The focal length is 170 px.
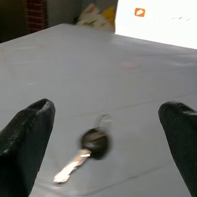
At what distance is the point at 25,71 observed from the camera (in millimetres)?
371

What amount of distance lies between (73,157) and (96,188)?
0.043 metres

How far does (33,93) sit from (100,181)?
0.644ft

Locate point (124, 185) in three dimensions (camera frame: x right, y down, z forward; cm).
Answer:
(2.6, 8.6, 16.6)

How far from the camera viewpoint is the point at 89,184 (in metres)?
0.164

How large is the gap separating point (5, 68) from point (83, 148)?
30.1 centimetres

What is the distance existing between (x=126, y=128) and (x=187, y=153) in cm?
15.8

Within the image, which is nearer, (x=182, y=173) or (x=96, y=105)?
(x=182, y=173)

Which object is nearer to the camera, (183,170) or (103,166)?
(183,170)

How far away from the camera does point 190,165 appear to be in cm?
7.4

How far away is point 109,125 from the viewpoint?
237mm

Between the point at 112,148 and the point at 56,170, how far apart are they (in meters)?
0.070

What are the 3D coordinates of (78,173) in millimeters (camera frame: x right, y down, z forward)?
(-21, 78, 173)

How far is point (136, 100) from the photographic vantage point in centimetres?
30.3

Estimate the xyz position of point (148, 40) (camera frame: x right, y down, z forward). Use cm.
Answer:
(26.7, -31.1, 89.0)

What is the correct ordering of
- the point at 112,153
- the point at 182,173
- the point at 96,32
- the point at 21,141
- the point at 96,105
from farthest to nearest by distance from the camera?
1. the point at 96,32
2. the point at 96,105
3. the point at 112,153
4. the point at 182,173
5. the point at 21,141

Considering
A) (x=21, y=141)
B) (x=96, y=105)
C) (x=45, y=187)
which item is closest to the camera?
(x=21, y=141)

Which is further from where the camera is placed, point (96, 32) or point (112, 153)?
point (96, 32)

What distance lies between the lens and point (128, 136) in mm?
221

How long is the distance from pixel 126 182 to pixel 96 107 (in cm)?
13.1

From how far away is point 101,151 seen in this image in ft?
0.648

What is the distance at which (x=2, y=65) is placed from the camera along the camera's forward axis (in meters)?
0.389

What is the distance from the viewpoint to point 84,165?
181 millimetres
